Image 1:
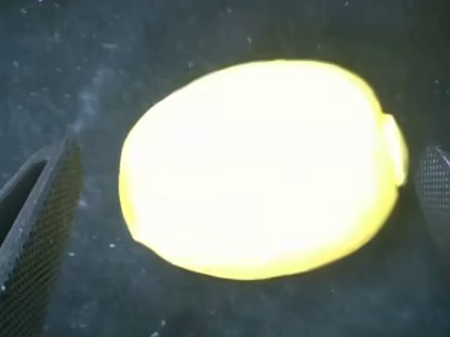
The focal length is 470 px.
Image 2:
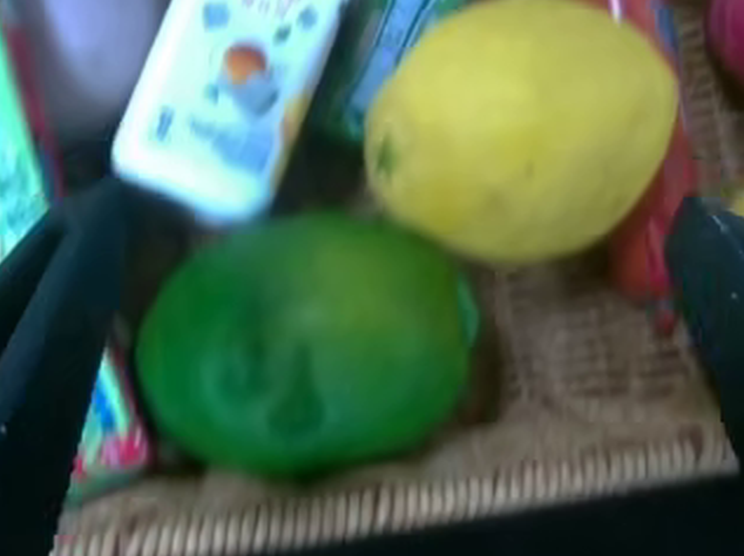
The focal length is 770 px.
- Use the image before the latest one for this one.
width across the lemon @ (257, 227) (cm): 8
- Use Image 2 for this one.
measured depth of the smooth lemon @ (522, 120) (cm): 17
